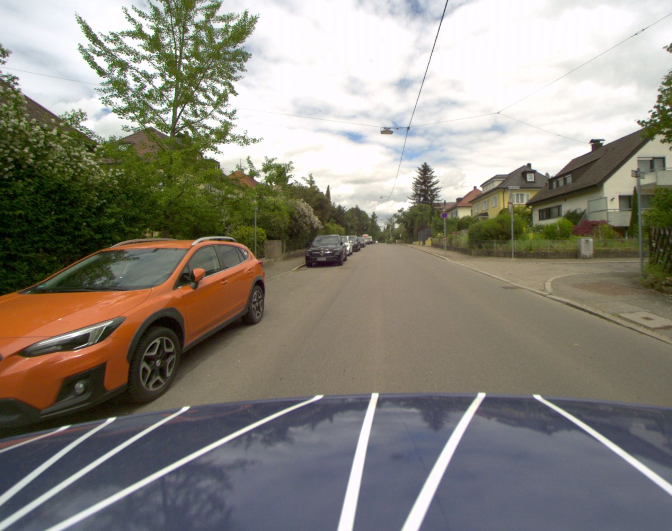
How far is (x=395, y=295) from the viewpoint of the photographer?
9105mm

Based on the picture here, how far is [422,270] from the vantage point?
14811 millimetres

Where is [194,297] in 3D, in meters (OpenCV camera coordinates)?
(-1.72, 0.37, 4.26)

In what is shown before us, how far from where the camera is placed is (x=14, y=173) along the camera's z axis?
18.0ft

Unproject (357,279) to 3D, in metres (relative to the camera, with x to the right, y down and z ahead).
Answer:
(0.91, 0.49, 12.05)

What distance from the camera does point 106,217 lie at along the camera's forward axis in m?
6.98

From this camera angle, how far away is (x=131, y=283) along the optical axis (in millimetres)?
5163

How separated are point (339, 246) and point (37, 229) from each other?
1245cm

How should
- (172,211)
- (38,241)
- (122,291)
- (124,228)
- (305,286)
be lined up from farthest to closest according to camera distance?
(305,286) > (172,211) > (124,228) > (38,241) > (122,291)

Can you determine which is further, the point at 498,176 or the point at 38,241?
the point at 498,176

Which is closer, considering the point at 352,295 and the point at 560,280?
the point at 352,295

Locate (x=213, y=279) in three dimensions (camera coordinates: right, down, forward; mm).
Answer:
(-1749, 176, 4969)

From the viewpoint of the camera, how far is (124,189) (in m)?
7.21

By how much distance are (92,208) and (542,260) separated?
18.2m

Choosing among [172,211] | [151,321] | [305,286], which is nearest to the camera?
[151,321]

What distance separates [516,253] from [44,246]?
18.5m

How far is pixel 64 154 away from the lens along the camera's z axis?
227 inches

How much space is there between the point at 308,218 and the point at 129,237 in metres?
14.8

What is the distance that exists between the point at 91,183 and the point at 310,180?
5307 centimetres

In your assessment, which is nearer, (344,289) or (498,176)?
(344,289)

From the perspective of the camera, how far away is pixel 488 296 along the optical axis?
8585 millimetres

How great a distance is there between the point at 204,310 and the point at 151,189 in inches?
252

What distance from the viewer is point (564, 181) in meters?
26.2
